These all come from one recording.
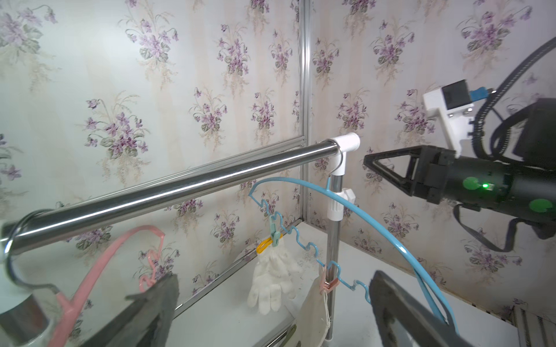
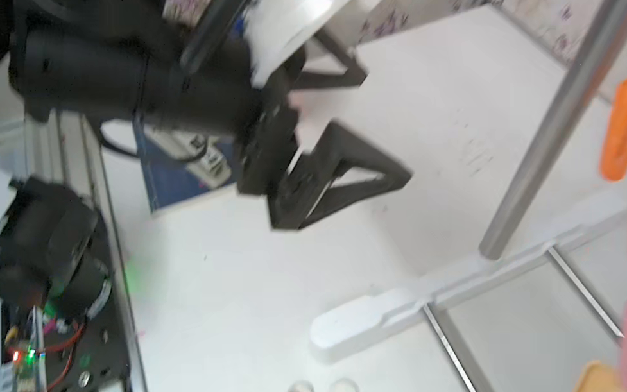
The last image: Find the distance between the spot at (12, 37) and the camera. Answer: 20cm.
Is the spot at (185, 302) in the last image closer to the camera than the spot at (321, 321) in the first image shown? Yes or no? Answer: No.
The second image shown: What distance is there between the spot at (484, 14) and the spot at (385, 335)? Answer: 61cm.
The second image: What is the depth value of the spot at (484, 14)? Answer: 78cm.
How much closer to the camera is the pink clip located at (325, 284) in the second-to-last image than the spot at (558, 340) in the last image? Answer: 7cm.
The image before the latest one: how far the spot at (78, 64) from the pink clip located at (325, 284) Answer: 63cm.
